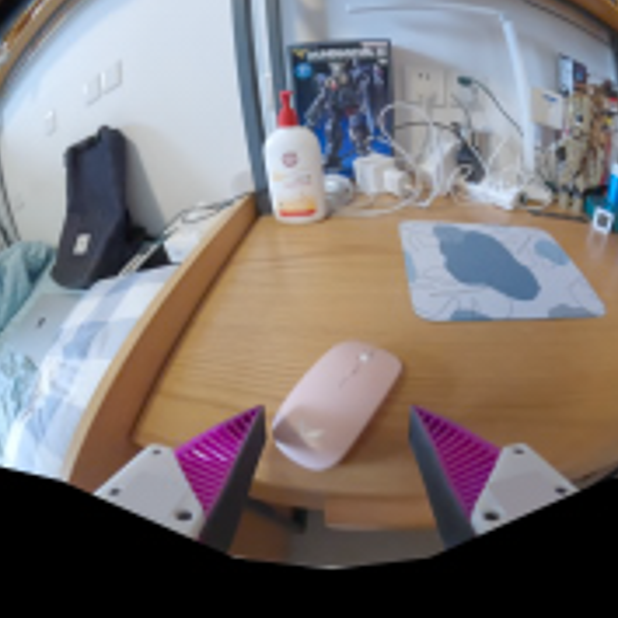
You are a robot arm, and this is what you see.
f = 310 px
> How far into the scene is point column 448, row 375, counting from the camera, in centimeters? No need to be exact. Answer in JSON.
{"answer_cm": 23}
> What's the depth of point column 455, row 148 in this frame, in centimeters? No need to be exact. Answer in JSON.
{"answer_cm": 44}
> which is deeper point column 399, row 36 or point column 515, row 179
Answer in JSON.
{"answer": "point column 515, row 179"}
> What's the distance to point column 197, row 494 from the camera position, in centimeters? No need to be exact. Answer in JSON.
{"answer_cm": 8}
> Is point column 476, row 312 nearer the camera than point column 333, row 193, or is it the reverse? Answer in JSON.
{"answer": "point column 476, row 312"}
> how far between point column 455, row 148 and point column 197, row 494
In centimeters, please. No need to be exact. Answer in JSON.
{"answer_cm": 57}
